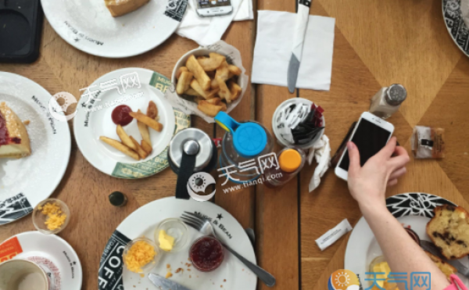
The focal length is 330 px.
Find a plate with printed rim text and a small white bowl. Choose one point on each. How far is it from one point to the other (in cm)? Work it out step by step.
Plate with printed rim text: pixel (103, 124), depth ≈ 58.1 cm
Small white bowl: pixel (202, 54), depth ≈ 53.8 cm
Difference in the image plane ≈ 21.0 cm
Depth difference = 58.1 − 53.8 = 4.3 cm
Total distance = √(difference in the image plane² + depth difference²) = √(21.0² + 4.3²) = 21.4 cm
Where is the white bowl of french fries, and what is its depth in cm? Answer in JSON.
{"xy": [209, 80], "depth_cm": 51.2}
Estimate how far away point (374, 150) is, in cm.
56.0
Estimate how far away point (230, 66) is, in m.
0.524
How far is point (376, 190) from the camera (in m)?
0.528
